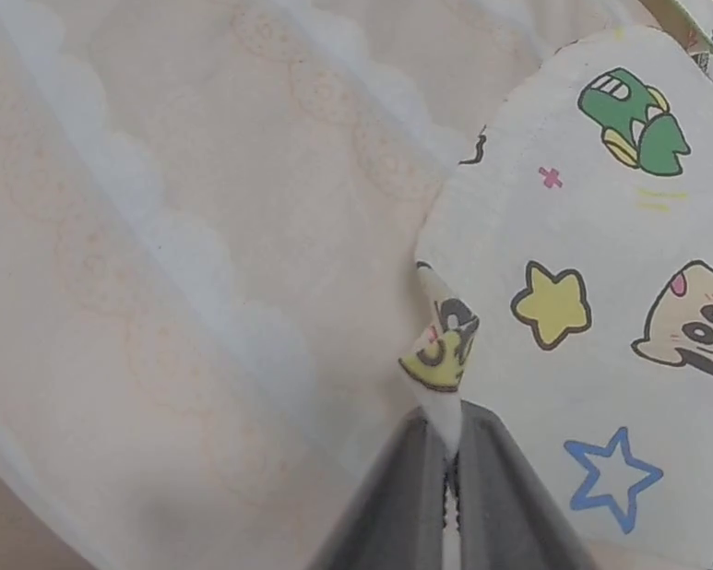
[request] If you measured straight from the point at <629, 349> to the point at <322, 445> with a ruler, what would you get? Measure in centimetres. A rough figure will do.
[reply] 8
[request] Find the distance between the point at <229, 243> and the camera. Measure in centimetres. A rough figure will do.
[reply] 12
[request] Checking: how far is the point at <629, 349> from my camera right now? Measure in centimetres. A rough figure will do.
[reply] 12
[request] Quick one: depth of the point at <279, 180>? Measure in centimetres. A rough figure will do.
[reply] 13
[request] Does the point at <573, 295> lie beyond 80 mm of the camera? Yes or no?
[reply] Yes.
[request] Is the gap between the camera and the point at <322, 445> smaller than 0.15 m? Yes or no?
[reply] Yes.
